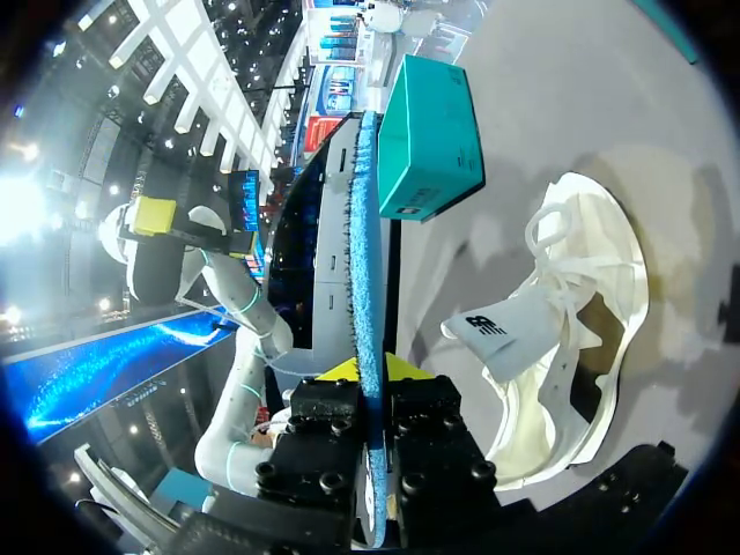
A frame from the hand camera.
Looking through the camera, the shoe at pixel (569, 346) is about 11.7 centimetres away.
The spot at pixel (191, 134) sits 403.2 centimetres from the camera.
Along the camera's viewing axis, the spot at pixel (482, 320) is 13.1 centimetres out.
The photo places the spot at pixel (312, 327) at a depth of 256.9 centimetres.
Straight-line distance, the shoe at pixel (569, 346) to the spot at pixel (320, 291): 257.1 centimetres.
Along the optical axis, the spot at pixel (392, 216) is offset behind the spot at pixel (493, 83) by 38.6 centimetres.
The range from the camera to the spot at pixel (320, 291) is 257.8 centimetres.
